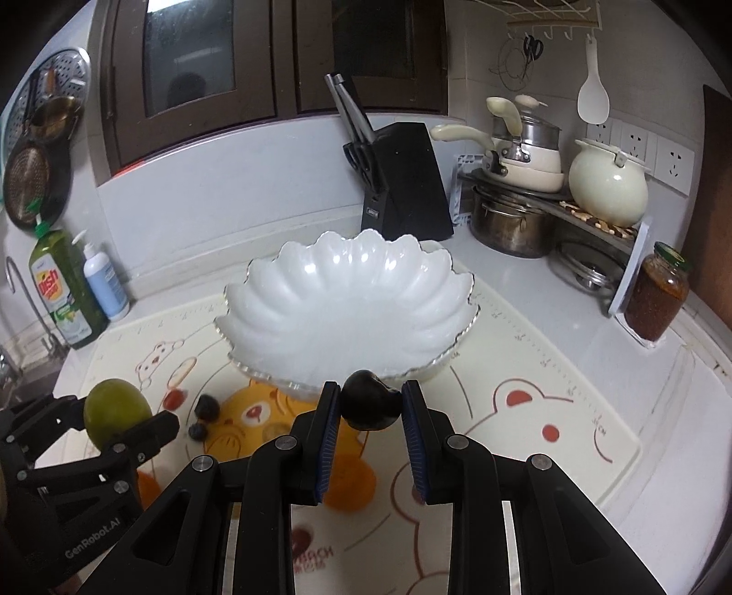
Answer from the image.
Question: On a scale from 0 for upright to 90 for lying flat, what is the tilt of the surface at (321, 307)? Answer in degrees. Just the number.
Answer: 84

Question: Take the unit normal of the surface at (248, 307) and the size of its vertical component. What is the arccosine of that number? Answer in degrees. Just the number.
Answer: 58

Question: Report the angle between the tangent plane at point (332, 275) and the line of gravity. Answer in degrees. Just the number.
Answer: 48

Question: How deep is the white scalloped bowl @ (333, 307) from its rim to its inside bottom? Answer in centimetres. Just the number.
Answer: 6.2

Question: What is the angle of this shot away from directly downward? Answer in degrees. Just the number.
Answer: 54

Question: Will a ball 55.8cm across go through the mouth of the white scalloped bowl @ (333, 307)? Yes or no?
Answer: no

